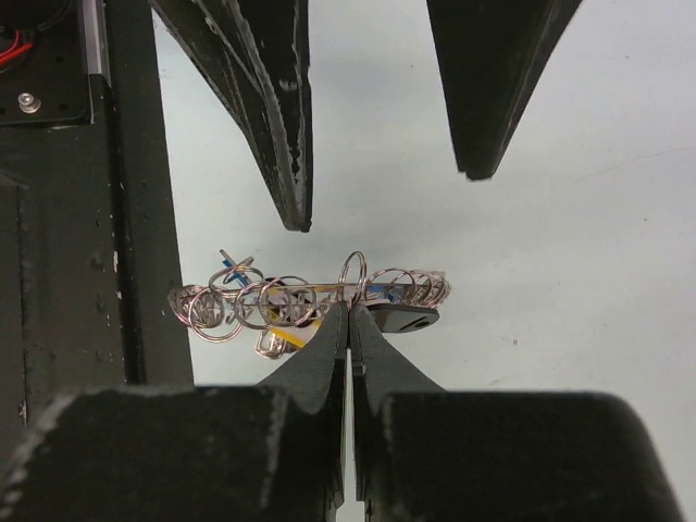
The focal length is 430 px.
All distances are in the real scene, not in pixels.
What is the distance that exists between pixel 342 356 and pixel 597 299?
0.347 meters

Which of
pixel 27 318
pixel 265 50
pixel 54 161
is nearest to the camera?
pixel 265 50

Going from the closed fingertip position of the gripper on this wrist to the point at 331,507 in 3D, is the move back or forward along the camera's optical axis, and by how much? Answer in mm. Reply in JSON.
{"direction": "back", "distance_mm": 69}

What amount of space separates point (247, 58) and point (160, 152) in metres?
0.279

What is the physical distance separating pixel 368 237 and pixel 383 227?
0.051 ft

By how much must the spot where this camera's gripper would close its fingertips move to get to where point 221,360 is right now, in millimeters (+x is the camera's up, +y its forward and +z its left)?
(-53, 156, 94)

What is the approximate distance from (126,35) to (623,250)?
0.468 metres

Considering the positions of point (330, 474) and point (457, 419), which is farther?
point (330, 474)

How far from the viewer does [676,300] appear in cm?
38.1

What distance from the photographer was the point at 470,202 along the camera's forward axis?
1.199 feet

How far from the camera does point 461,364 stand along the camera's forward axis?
1.098 ft

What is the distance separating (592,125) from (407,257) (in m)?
0.234

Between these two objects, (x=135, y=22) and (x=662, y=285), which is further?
(x=662, y=285)

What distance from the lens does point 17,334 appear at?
11.14 inches

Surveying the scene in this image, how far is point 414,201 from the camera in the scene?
0.357 metres

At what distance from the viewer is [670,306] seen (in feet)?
1.244

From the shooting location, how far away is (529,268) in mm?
363

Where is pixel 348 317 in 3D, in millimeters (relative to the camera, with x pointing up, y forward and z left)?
(-16, 129, 1)

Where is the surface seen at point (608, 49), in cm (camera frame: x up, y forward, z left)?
(21.9, 43.0, -26.1)

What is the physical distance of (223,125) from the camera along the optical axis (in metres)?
0.340

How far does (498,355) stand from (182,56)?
35.6 centimetres

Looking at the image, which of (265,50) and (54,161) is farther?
(54,161)

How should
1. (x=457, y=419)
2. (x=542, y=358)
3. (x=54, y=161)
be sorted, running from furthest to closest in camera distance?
(x=542, y=358)
(x=54, y=161)
(x=457, y=419)

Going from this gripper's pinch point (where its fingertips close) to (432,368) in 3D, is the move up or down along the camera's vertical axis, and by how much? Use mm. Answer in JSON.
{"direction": "down", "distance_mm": 64}

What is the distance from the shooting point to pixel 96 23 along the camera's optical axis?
0.339 meters

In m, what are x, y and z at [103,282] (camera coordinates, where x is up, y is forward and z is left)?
(-0.013, 0.299, 0.176)

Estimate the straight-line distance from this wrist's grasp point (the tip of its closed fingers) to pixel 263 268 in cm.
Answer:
18.7
